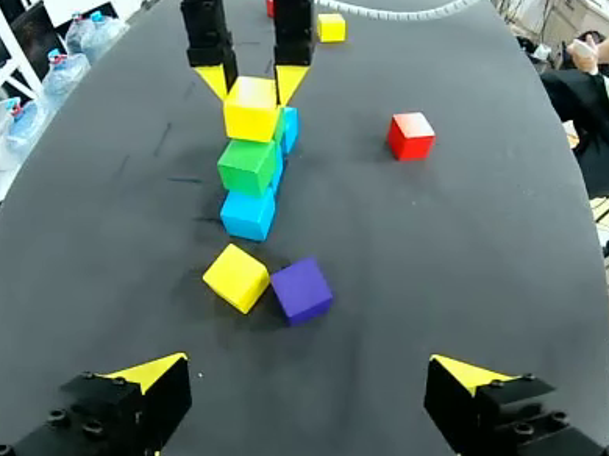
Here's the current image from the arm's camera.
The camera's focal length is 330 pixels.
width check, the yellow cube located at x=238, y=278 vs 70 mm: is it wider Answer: no
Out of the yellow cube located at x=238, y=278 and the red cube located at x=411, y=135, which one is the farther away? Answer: the red cube
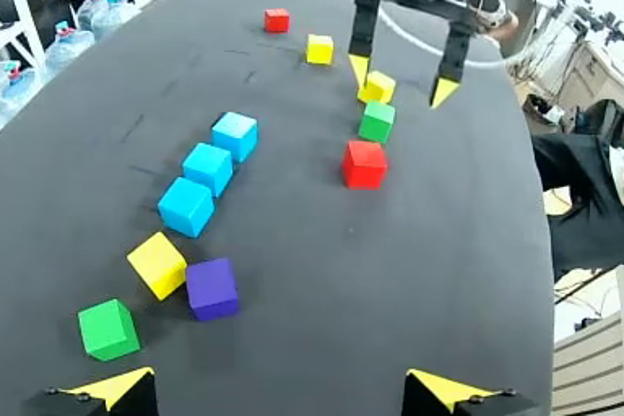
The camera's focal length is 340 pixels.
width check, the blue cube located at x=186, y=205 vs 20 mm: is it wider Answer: yes
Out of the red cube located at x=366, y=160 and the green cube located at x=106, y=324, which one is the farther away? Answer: the red cube
